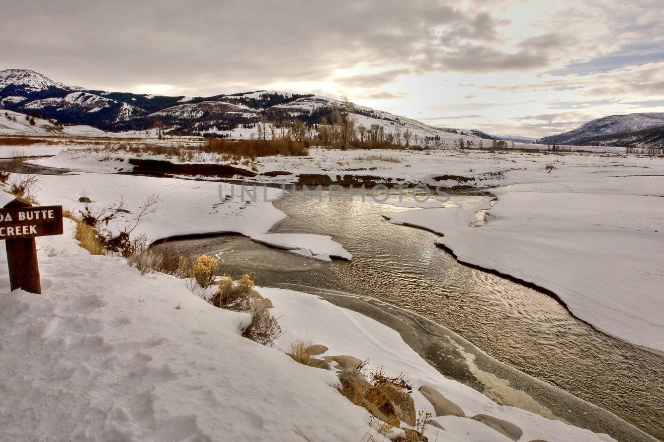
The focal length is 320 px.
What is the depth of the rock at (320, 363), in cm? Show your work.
Endpoints: (306, 363), (330, 368)
True span ≈ 32.2 cm
Span in the image = √((330 - 306)² + (368 - 363)²) = 25 px
Distance from the camera = focal length × true span / span in the image = 320 × 32.2 / 25 = 412.2 cm
